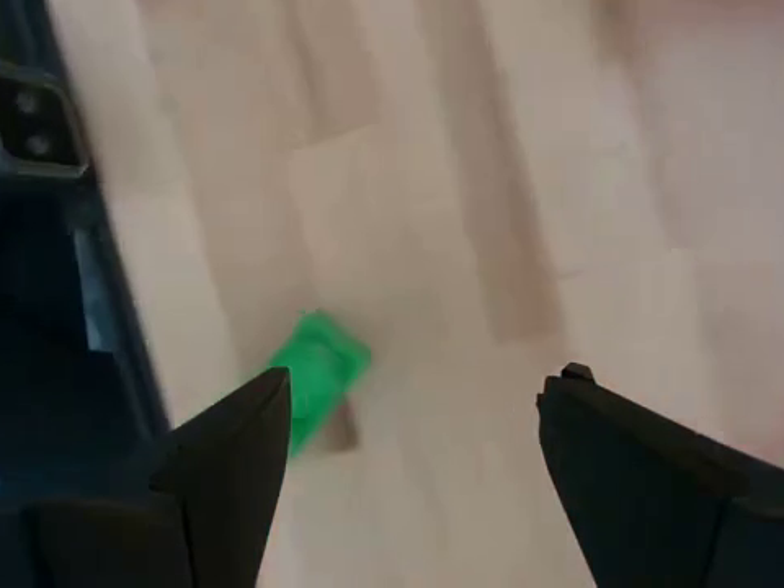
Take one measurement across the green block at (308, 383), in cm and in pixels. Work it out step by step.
True span ≈ 3.3 cm
Edge pixels: (273, 357), (337, 406)
Apparent span = √((337 − 273)² + (406 − 357)²) = 81 px
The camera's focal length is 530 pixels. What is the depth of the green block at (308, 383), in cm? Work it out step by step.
Depth = focal length × true span ÷ apparent span = 530 × 3.3 ÷ 81 = 21.6 cm
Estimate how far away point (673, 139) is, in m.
0.188
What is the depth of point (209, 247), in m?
0.241
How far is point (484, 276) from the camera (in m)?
0.211
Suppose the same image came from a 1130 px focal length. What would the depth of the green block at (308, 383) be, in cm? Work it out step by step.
Depth = focal length × true span ÷ apparent span = 1130 × 3.3 ÷ 81 = 46.0 cm
